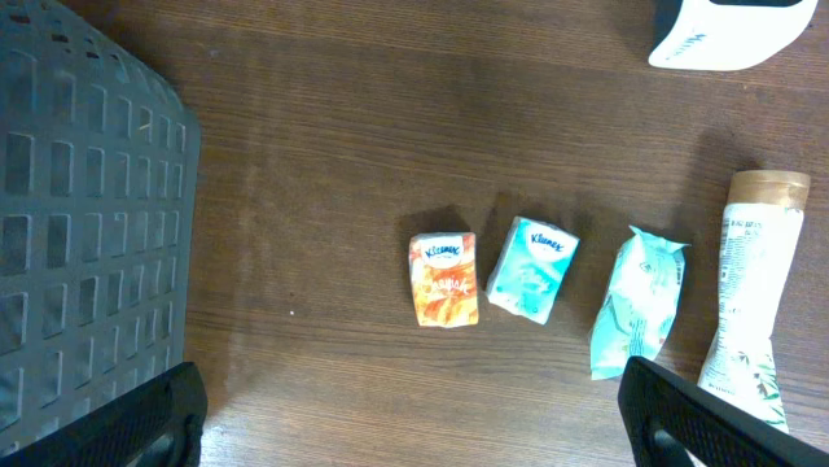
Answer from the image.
To widen the gap between the teal pouch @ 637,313 and the orange pack @ 442,252 by moving only the orange pack @ 442,252, should it be shoved left or right in the image?
left
If a cloth is pulled across the picture starting from the left edge, which gets covered first: the white barcode scanner or the orange pack @ 442,252?
the orange pack
Splitting the photo down the middle, which half would be wrong to throw away if the white barcode scanner is needed, right or left?
right
Splitting the photo down the middle, which half would be wrong to throw away if the teal pouch is needed, right or left?
right
Which of the teal tissue pack @ 539,248 or the white barcode scanner would a wiper moving downward from the image's top border reach sooner?
the white barcode scanner
